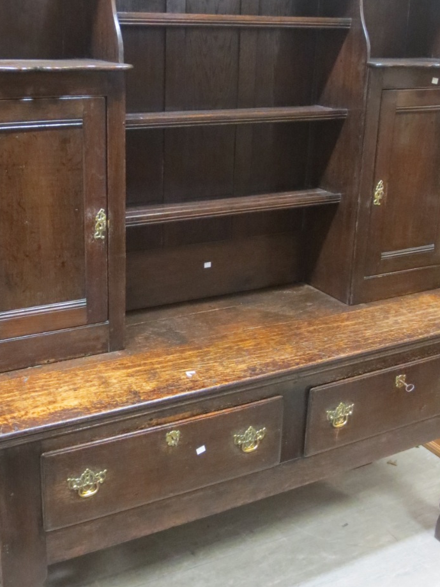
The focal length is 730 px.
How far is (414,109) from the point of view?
2.13 metres

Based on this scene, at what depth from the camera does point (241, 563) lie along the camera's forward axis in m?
2.29

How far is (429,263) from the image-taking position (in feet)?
7.72

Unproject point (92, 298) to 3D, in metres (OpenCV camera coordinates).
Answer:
(-0.31, 0.01, 1.80)

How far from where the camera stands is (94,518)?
5.53ft

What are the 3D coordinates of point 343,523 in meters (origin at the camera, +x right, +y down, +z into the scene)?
(0.41, 0.77, 2.49)

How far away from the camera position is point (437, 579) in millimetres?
2280

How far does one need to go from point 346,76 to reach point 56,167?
0.92 meters

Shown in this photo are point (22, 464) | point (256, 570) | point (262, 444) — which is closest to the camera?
point (22, 464)

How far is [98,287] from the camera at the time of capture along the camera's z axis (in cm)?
180

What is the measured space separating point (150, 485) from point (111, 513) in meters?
0.11

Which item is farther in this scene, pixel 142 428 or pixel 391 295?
pixel 391 295

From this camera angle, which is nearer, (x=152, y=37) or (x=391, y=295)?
(x=152, y=37)

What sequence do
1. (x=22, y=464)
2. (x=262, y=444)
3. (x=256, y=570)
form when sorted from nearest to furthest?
(x=22, y=464)
(x=262, y=444)
(x=256, y=570)

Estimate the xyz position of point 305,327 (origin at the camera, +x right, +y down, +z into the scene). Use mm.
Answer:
(240, 96, 2074)

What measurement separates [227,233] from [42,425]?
0.95 m

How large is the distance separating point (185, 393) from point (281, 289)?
77 centimetres

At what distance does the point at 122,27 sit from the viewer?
188cm

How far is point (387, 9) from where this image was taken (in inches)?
89.9

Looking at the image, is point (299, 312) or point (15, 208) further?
point (299, 312)

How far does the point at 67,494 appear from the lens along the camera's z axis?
5.35 ft

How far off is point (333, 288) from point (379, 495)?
2.75 feet

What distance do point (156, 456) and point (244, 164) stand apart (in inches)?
37.2
